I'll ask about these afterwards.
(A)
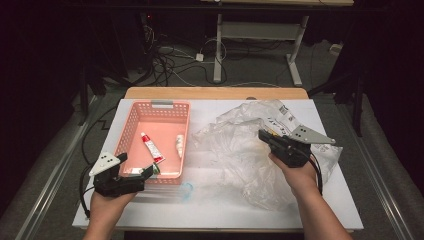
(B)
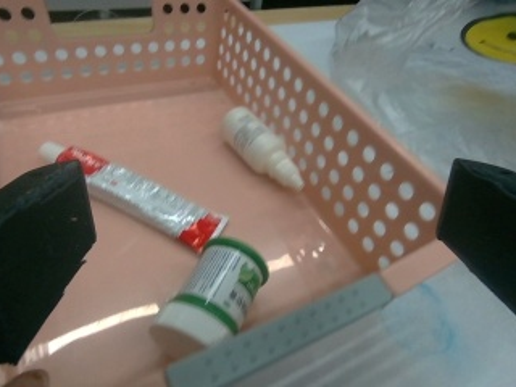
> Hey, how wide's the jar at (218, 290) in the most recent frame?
I'd estimate 1.2 inches.
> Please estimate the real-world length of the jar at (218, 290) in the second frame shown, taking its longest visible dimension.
2.5 inches or so.
